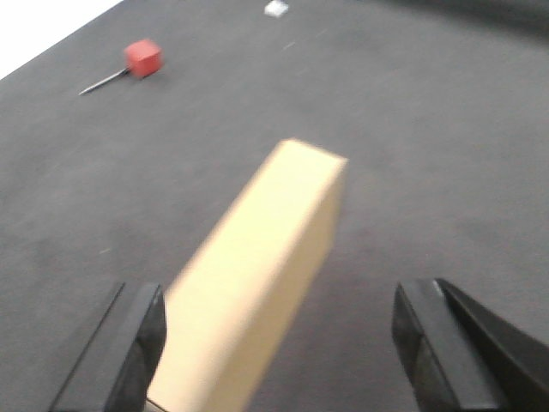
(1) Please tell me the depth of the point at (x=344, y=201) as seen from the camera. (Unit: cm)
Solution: Around 52.9 cm.
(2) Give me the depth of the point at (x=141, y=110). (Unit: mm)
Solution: Around 658 mm.
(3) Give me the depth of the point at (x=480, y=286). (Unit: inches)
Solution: Around 18.1 in.
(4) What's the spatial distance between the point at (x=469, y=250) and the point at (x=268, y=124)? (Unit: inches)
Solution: Around 12.6 in.
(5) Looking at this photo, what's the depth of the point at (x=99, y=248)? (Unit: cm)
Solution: Around 49.8 cm.
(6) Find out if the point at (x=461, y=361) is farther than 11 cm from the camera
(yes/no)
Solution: No.
